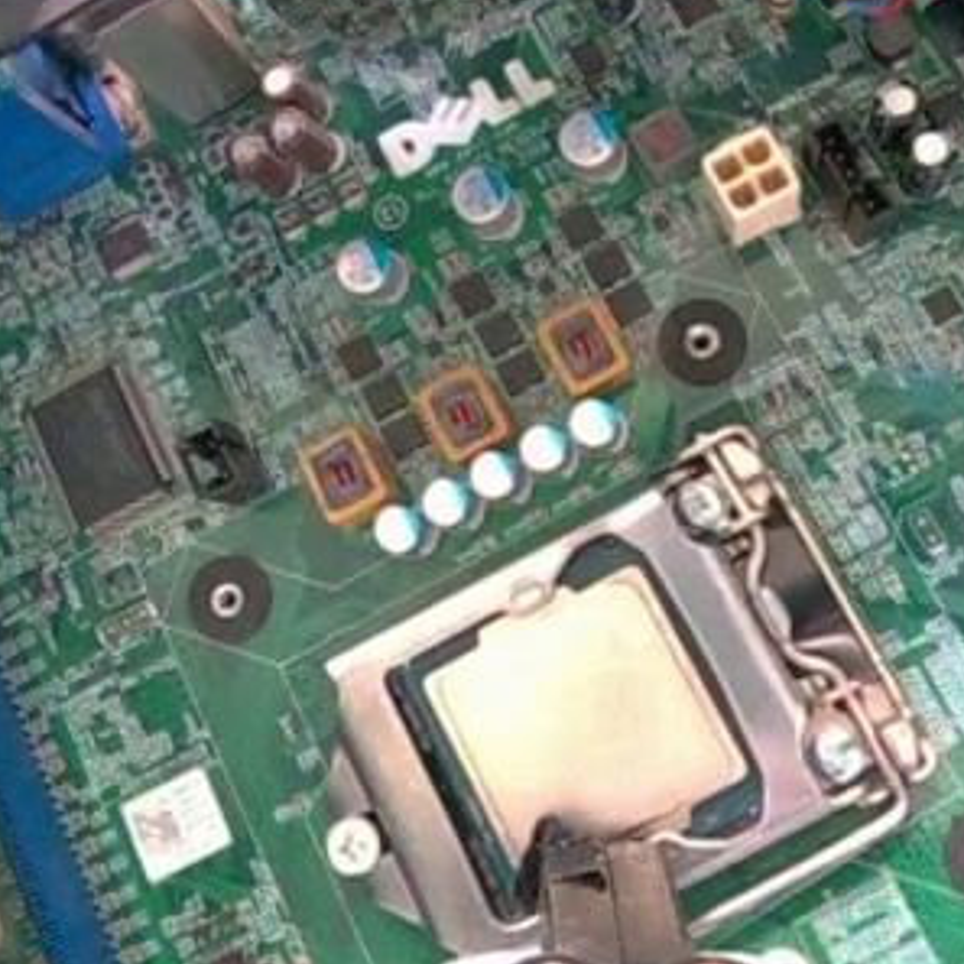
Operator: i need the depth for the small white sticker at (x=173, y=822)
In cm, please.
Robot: 17.6 cm.
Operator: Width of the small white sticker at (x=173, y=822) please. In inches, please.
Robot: 0.5 in.
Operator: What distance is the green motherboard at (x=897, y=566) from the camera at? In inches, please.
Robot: 6.6 in.
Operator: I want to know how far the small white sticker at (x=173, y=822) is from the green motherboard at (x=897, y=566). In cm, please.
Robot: 10.4 cm.
